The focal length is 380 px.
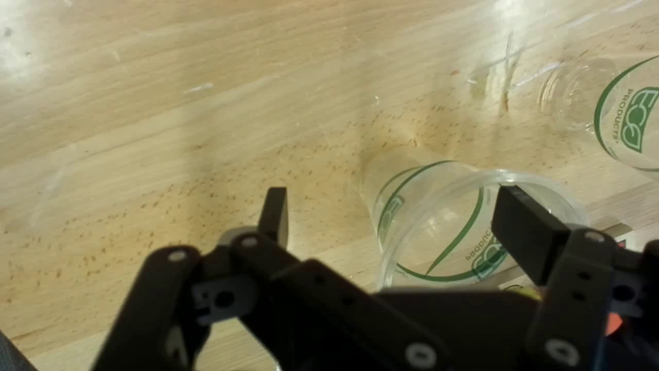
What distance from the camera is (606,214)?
0.31 meters

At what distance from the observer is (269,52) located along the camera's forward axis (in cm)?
21.7

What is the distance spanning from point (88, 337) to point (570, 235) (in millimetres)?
310

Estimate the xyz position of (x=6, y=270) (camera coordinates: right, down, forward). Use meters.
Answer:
(-0.210, 0.057, 0.242)

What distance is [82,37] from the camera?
0.20 metres

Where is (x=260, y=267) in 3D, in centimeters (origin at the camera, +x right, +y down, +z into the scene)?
(-2.0, 2.3, 10.1)

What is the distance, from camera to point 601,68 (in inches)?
10.08

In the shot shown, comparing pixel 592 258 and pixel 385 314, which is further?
pixel 592 258

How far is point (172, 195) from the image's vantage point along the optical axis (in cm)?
24.1

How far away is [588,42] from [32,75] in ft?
1.10

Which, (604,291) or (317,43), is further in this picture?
(317,43)

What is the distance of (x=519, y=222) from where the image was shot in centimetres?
14.6

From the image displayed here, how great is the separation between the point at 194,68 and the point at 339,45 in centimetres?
8.4

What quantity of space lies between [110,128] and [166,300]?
168 millimetres

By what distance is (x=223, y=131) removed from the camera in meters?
0.23

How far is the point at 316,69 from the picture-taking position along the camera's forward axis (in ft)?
0.74

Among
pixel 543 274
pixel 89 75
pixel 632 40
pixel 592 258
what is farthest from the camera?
pixel 632 40

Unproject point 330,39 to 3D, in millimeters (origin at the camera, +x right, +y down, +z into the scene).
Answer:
(-1, -83, 220)

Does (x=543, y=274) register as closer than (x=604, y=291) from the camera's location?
No

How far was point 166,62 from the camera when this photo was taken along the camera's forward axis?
0.21 m

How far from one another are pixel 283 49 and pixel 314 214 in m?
0.11

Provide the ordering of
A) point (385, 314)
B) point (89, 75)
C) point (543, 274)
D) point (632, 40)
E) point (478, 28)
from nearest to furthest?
point (385, 314)
point (543, 274)
point (89, 75)
point (478, 28)
point (632, 40)

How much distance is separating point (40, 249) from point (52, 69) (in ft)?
0.38
